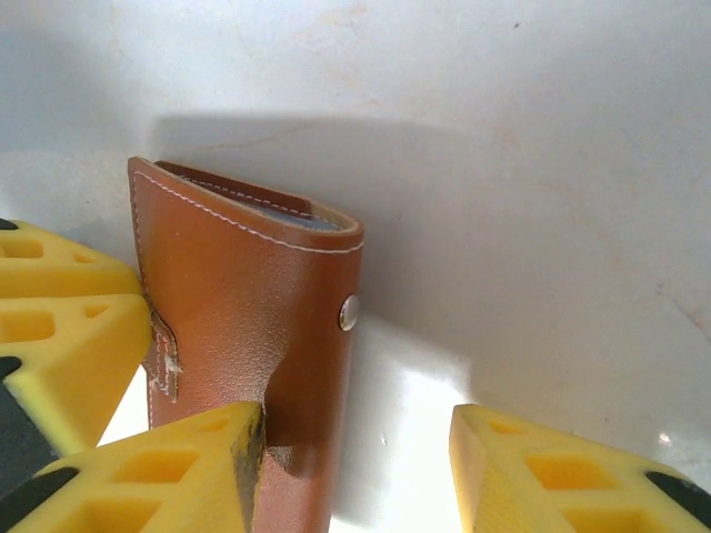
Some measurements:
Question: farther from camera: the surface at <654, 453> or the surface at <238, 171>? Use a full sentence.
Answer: Of the pair the surface at <654, 453> and the surface at <238, 171>, the one farther out is the surface at <238, 171>.

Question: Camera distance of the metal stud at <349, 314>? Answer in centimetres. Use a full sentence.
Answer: The depth of the metal stud at <349, 314> is 8.5 cm.

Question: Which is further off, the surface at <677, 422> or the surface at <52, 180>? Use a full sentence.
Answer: Comparing the surface at <52, 180> and the surface at <677, 422>, the more distant object is the surface at <52, 180>.

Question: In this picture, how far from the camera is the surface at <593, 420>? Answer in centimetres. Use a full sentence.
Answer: The z-distance from the camera to the surface at <593, 420> is 8.7 cm.

